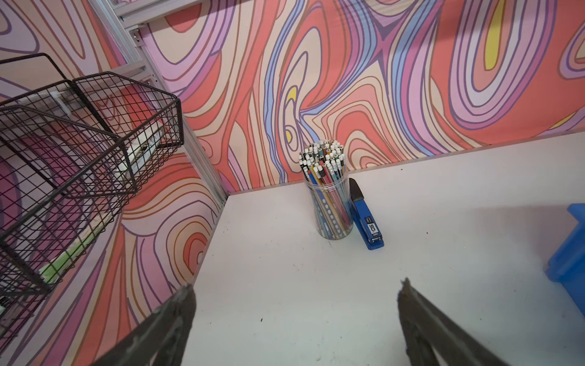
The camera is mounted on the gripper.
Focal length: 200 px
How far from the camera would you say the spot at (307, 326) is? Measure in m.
0.341
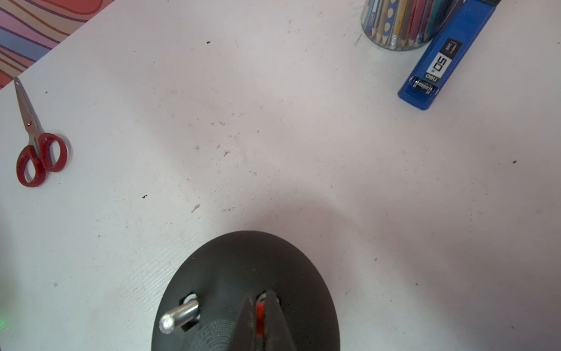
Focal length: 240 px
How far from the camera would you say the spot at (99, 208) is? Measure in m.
0.262
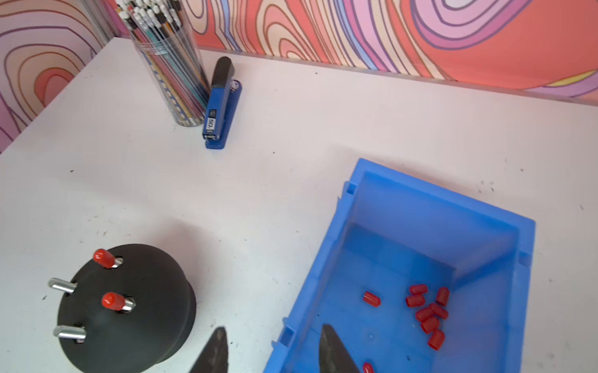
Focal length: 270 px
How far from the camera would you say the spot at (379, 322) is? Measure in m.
0.314
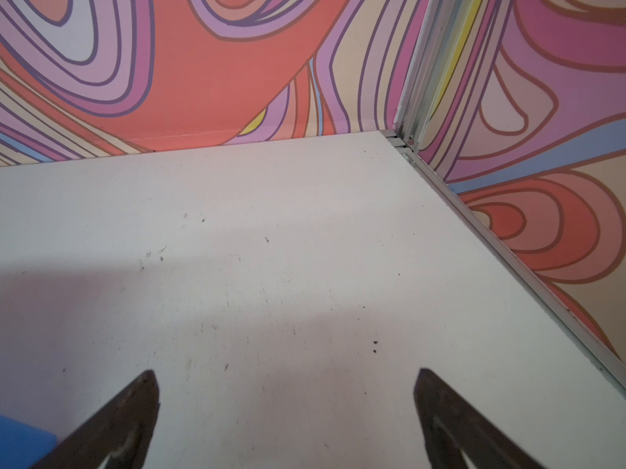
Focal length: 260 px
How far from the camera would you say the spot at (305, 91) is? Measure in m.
0.390
